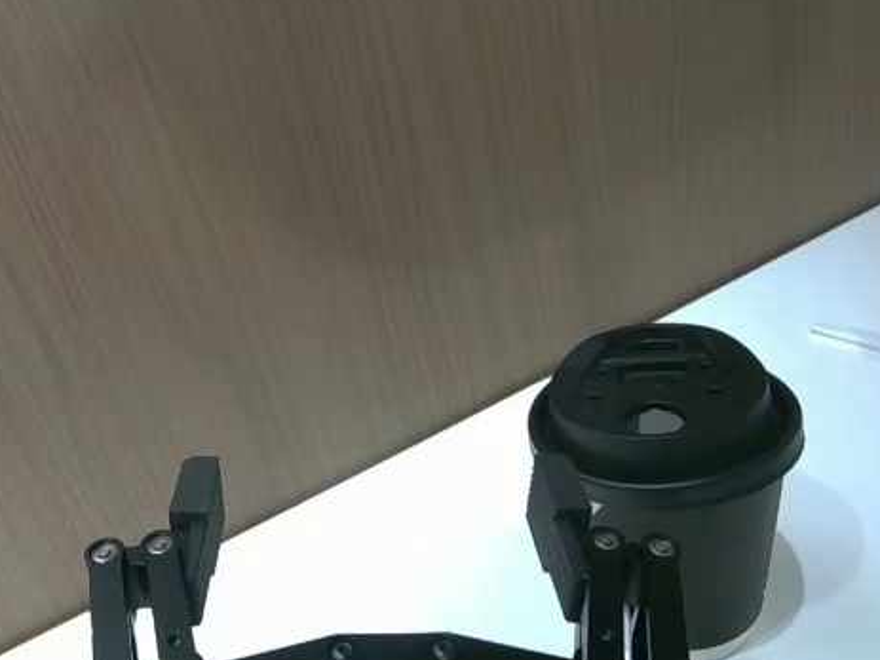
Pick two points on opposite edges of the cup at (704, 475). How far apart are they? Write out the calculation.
Real size ≈ 9.7 cm
Edges: (597, 336), (768, 559)
Size in pixels = sqrt((768 - 597)^2 + (559 - 336)^2) = 281 px
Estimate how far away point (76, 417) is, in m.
0.365
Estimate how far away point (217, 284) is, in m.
0.375
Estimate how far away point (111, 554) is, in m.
0.155
